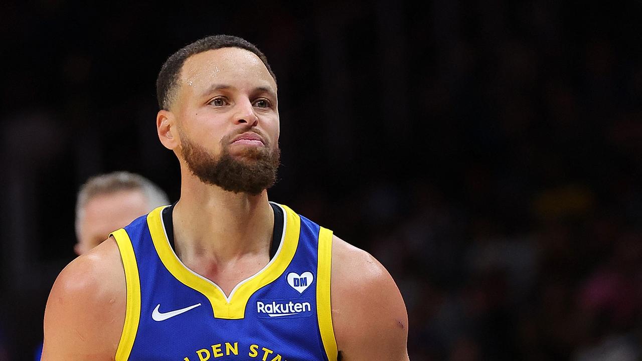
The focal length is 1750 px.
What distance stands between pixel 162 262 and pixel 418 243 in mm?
10204

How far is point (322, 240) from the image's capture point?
18.9 feet

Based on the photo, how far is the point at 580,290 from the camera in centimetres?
1340

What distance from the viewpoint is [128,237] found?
5.57 meters

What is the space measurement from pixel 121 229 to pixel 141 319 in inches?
22.1

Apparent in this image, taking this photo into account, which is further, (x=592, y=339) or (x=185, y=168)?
(x=592, y=339)

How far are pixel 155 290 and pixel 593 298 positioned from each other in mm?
8222

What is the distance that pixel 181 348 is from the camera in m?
5.14

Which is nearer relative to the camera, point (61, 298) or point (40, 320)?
point (61, 298)

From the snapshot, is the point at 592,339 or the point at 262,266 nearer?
the point at 262,266

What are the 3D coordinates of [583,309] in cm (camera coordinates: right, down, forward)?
(196, 96, 1305)

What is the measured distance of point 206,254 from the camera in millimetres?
5586

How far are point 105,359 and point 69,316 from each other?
6.6 inches

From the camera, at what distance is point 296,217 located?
5.97 metres

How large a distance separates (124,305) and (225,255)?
0.50 meters

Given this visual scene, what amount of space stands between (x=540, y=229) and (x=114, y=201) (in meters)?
7.39

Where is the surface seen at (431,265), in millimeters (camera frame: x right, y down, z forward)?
(952, 736, 15070)

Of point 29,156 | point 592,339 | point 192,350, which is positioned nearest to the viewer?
point 192,350

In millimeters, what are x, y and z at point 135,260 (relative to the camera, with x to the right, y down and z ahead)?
(-573, 248, 5398)

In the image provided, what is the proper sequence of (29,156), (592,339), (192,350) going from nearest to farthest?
(192,350) → (592,339) → (29,156)

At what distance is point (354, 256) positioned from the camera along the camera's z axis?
565 cm

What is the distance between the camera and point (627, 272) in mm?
12992

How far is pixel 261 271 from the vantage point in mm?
5523
